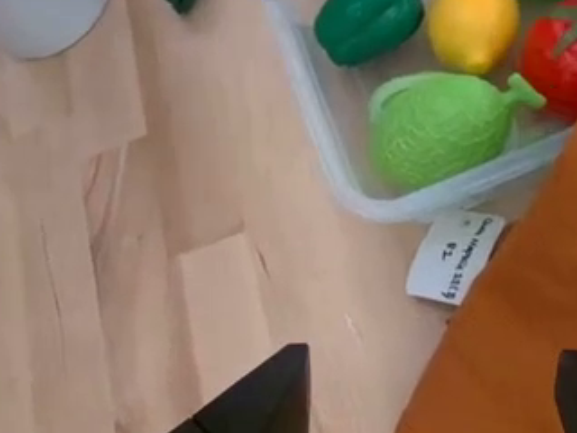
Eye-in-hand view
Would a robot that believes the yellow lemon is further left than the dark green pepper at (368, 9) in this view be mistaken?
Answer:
yes
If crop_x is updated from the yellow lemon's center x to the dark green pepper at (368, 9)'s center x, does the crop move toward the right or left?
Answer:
left
